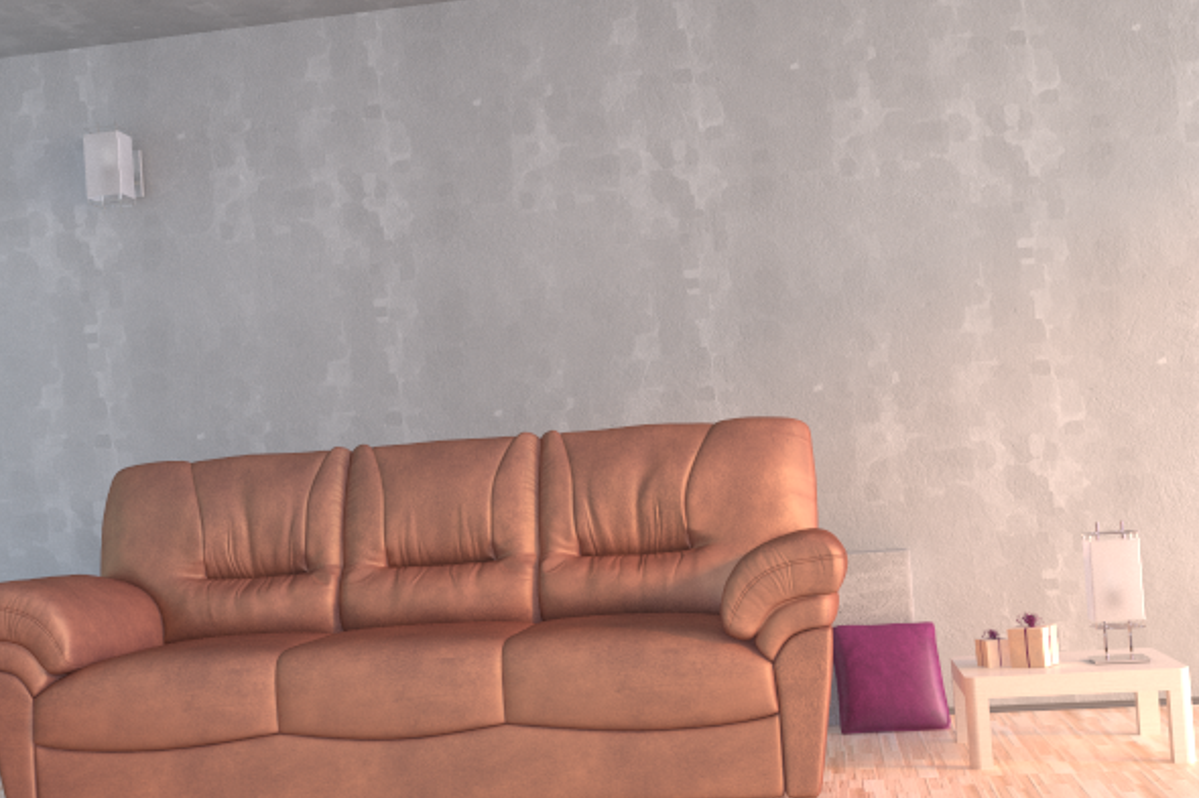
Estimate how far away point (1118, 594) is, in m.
4.723
